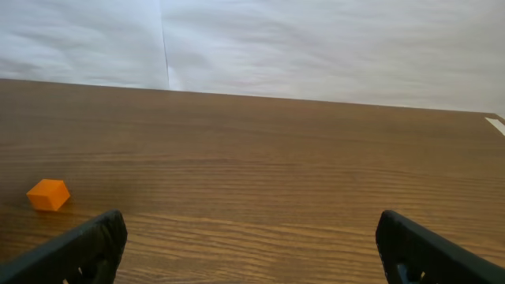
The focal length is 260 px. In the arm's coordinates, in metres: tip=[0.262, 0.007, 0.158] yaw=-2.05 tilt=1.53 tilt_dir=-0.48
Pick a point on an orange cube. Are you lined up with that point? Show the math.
Orange cube: pixel (48, 196)
Spot straight below the gripper: below the picture
Gap right in the picture ≈ -0.233 m
Gap up in the picture ≈ 0.153 m
Picture right, in the arm's axes = (cos(yaw), sin(yaw)) = (cos(-2.05), sin(-2.05)) = (-0.461, -0.887)
Picture up, in the arm's axes = (-sin(yaw), cos(yaw)) = (0.887, -0.461)
Move = gap right * picture right + gap up * picture up = -0.233 * (-0.461, -0.887) + 0.153 * (0.887, -0.461) = (0.243, 0.136) m
Goal = tip + move = (0.262, 0.007) + (0.243, 0.136) = (0.505, 0.143) m
Length of the move = sqrt(0.243^2 + 0.136^2) = 0.278 m
Lined up (within 0.02 m)? 0.278 >= 0.02, so no
